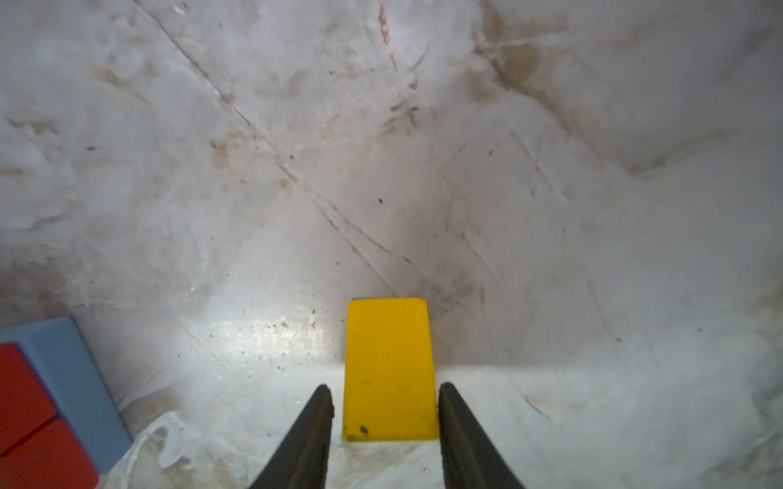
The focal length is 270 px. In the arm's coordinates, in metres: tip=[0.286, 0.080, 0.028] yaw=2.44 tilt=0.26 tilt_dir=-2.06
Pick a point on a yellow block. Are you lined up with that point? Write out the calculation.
Yellow block: pixel (390, 368)
Where the gripper would land: (382, 398)
Gap right in the image ≈ 0.002 m
Gap up in the image ≈ 0.013 m
Image right, in the arm's axes = (cos(yaw), sin(yaw)) = (cos(2.44), sin(2.44)) = (-0.764, 0.645)
Image up, in the arm's axes = (-sin(yaw), cos(yaw)) = (-0.645, -0.764)
Move = gap right × image right + gap up × image up = 0.002 × (-0.764, 0.645) + 0.013 × (-0.645, -0.764) = (-0.010, -0.009) m
Target = tip + move = (0.286, 0.080) + (-0.010, -0.009) = (0.276, 0.071) m
Length of the move = √((-0.010)² + (-0.009)²) = 0.013 m
Lined up (within 0.02 m)? 0.013 < 0.02, so yes
